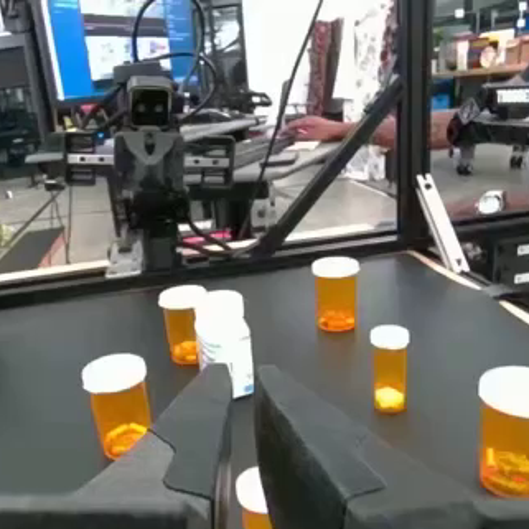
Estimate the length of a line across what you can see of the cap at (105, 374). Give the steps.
Real size ≈ 4.5 cm
Edge pixels: (83, 374), (145, 374)
Size in the image = 145 - 83 = 62 px
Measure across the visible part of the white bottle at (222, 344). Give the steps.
Real size ≈ 4.2 cm
Edge pixels: (199, 348), (250, 341)
Size in the image = √((250 - 199)² + (348 - 341)²) = 51 px
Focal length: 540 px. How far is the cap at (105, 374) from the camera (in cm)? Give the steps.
Distance = focal length × real size / size in the image = 540 × 4.5 / 62 = 39.2 cm
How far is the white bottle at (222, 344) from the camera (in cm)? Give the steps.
Distance = focal length × real size / size in the image = 540 × 4.2 / 51 = 44.5 cm
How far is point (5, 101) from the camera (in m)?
4.895
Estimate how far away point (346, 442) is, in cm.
7.1
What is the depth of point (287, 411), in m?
0.082
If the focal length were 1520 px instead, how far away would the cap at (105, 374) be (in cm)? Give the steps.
Distance = focal length × real size / size in the image = 1520 × 4.5 / 62 = 110.3 cm
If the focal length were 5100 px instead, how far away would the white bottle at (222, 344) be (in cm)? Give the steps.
Distance = focal length × real size / size in the image = 5100 × 4.2 / 51 = 420.0 cm
